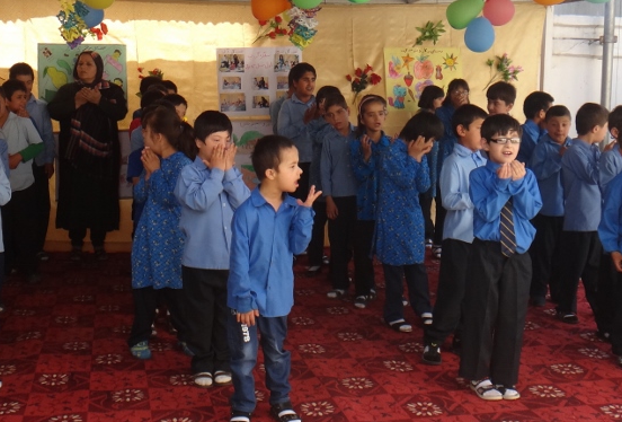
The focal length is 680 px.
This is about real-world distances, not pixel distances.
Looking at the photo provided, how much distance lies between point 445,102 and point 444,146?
1.67 feet

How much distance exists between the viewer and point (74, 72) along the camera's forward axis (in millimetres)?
4979

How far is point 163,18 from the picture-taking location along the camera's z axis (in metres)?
5.64

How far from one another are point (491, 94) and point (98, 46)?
123 inches

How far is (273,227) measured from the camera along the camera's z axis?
8.67 ft

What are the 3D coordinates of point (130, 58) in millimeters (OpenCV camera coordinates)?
(-1528, -1289, 5580)

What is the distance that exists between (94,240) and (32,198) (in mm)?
890

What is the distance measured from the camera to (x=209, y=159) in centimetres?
289

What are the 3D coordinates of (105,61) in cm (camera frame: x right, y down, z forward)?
(-172, -125, 551)

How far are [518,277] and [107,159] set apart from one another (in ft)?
10.7

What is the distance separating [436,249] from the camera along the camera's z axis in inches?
230

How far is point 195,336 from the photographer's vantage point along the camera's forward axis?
3.12m

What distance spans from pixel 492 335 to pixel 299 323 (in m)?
1.26

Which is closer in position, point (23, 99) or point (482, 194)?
point (482, 194)

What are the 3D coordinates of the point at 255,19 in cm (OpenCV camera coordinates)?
(-49, -167, 586)

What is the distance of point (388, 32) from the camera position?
6.22 meters

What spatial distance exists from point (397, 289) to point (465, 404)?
1.01 m

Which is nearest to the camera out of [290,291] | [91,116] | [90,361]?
[290,291]

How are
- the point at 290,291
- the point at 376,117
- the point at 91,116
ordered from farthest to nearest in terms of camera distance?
the point at 91,116, the point at 376,117, the point at 290,291

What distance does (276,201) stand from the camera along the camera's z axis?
267cm

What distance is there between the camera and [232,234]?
8.65ft

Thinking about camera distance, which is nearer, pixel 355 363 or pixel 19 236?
pixel 355 363

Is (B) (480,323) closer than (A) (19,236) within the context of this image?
Yes
